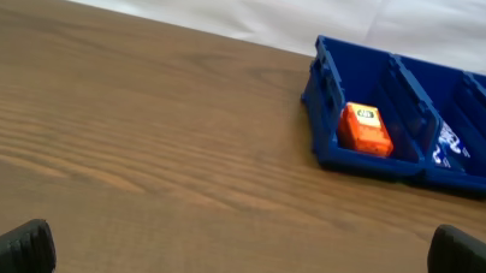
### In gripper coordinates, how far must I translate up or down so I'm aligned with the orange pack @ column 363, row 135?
Down 4.9 inches.

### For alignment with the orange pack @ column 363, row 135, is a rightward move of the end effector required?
Yes.

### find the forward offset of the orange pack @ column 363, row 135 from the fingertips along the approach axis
Approximately 10.5 inches.

